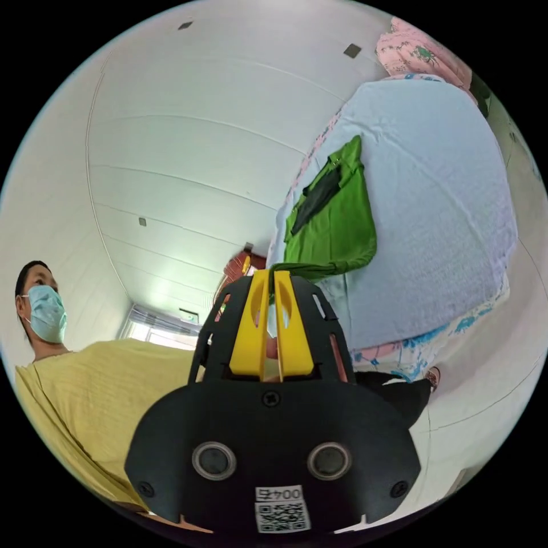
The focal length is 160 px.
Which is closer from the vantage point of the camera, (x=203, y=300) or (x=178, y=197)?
(x=178, y=197)

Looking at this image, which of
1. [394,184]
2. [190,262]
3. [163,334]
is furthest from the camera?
[163,334]

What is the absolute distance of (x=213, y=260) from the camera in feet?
6.940

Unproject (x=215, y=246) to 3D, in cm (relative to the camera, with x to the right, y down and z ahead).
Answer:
(-74.8, -38.6, 194.6)

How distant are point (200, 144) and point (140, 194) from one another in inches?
36.88

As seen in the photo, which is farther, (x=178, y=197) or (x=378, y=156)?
(x=178, y=197)

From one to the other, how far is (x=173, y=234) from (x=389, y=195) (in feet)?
7.108

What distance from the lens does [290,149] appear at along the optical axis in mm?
1109

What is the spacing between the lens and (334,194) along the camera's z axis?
53.5 cm

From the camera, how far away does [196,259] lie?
82.74 inches

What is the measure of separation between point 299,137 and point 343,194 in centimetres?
103.3

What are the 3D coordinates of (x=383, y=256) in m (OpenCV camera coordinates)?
(0.244, -0.045, 0.301)

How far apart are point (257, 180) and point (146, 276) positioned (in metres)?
2.555

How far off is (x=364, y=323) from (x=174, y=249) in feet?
7.608

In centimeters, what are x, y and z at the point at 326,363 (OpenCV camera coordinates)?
(2.3, 3.7, 6.0)

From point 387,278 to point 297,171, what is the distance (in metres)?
1.328

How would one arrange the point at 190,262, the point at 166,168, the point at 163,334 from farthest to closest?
the point at 163,334 > the point at 190,262 > the point at 166,168

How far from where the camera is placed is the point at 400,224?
26.8 cm

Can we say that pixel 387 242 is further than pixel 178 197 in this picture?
No

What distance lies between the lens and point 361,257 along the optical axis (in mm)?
340

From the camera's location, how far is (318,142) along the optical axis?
90.1cm

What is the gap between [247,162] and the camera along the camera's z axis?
120.4cm

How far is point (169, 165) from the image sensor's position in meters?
1.124
